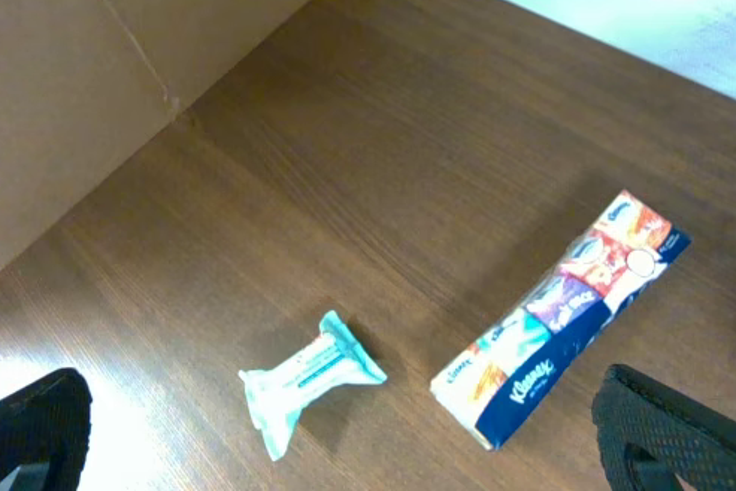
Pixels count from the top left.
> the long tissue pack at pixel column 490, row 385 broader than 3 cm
yes
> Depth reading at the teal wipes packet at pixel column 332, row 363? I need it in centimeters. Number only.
43.7
